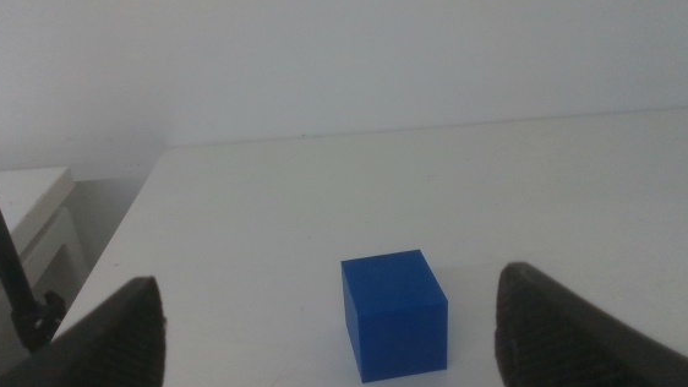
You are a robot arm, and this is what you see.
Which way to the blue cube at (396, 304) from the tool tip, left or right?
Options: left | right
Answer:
right
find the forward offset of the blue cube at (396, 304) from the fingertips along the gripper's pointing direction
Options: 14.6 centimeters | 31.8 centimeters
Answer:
14.6 centimeters
